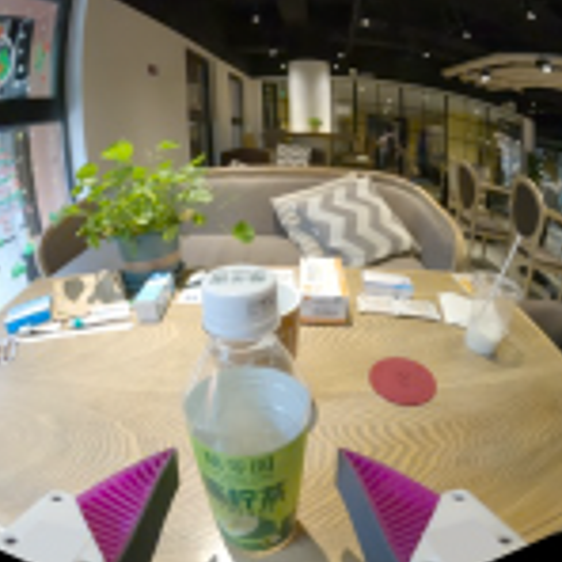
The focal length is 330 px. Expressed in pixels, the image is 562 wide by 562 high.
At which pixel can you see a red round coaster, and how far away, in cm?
(404, 381), 38.2 cm

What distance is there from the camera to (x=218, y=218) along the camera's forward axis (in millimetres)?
1571

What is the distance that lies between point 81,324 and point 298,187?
1255mm

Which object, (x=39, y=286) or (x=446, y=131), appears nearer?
(x=39, y=286)

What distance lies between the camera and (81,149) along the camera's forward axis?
158.2 cm

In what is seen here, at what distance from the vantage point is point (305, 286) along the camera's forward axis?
0.501m

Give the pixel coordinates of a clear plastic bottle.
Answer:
(248,430)

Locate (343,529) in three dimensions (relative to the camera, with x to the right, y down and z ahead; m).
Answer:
(0.055, 0.198, 0.210)

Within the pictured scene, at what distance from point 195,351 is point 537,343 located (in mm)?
586

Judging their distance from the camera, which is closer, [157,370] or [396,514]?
[396,514]

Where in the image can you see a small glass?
[484, 328]

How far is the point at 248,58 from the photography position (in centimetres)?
475.8

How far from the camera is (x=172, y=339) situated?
18.09 inches

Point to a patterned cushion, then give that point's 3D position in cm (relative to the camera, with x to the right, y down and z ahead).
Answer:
[339, 218], at (23.9, -25.9, 132.3)

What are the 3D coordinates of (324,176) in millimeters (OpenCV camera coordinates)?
(216, -517, 1568)

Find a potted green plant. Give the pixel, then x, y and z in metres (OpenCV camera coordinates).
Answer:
[131, 203], at (-0.266, -0.148, 0.546)

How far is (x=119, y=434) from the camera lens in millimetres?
294

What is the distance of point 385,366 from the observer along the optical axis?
409 mm

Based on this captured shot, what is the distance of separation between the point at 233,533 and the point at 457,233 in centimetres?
125.3

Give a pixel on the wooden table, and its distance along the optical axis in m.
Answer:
(62, 419), 0.302 m

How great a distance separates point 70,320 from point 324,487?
501mm

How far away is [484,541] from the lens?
0.182ft

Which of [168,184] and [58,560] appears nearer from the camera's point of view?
[58,560]
